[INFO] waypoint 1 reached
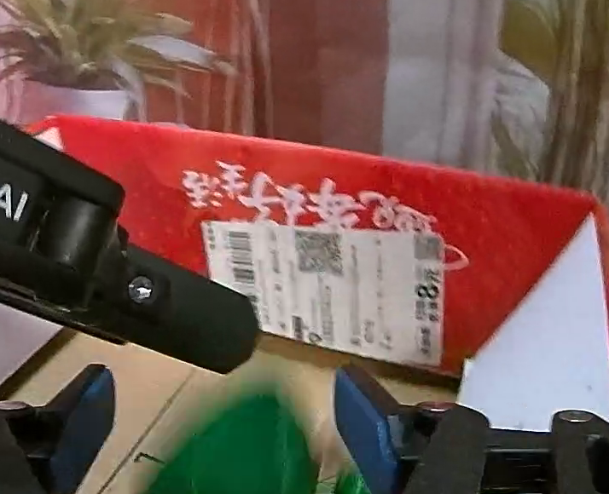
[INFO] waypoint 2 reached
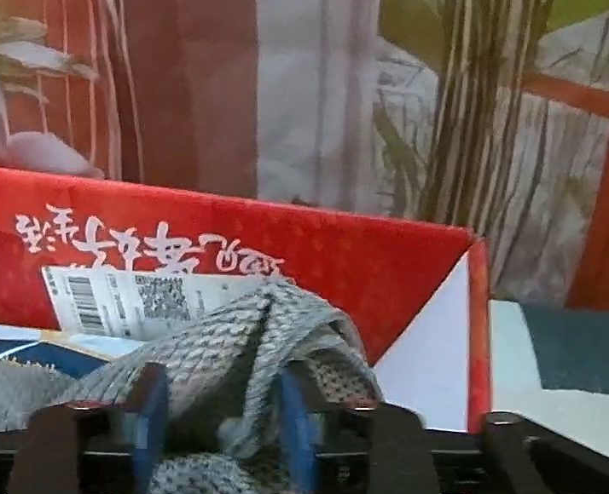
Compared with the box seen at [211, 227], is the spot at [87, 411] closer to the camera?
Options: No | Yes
Yes
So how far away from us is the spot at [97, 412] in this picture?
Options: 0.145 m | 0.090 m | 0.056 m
0.090 m
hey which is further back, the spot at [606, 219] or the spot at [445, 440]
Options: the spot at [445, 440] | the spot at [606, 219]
the spot at [606, 219]
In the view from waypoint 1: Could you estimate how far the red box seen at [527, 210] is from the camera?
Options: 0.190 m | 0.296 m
0.296 m
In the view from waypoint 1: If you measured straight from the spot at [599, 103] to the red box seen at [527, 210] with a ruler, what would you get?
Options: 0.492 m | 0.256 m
0.256 m
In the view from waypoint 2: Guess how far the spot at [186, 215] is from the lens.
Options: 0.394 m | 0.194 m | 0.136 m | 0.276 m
0.276 m
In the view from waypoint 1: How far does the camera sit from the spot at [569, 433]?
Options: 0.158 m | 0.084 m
0.084 m
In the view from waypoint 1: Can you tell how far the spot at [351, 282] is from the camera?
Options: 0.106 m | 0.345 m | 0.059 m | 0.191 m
0.345 m
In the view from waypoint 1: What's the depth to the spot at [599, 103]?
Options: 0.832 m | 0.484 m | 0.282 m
0.484 m
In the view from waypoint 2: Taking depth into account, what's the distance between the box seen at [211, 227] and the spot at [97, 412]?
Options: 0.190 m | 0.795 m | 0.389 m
0.190 m
